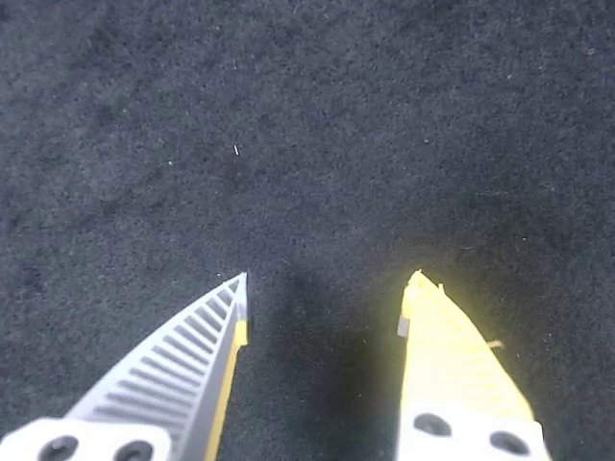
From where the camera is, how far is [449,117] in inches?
5.92

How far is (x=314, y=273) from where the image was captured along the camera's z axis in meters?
0.15

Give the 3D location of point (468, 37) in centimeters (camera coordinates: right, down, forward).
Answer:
(5.8, -6.3, 14.9)

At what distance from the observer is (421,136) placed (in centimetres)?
15.0

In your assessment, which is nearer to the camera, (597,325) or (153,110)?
(153,110)

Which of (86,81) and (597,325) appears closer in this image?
(86,81)

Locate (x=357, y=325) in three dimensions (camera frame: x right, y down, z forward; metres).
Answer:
(0.021, 0.035, 0.152)

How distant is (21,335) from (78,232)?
3.8 centimetres

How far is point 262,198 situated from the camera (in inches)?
5.74

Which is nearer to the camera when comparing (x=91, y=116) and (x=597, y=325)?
(x=91, y=116)

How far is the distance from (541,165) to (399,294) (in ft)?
0.22

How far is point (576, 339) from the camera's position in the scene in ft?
0.53

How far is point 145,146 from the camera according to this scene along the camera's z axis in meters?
0.14

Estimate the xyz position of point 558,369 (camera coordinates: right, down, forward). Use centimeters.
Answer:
(9.7, 5.3, 16.2)

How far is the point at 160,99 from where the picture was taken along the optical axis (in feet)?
0.46

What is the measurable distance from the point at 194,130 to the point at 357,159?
5.5 centimetres

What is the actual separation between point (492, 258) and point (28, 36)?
16.9cm

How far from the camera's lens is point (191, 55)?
0.459 feet

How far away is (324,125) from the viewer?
0.479 feet

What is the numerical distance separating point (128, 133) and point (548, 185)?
0.476 feet

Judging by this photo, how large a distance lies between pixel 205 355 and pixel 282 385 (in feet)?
0.21
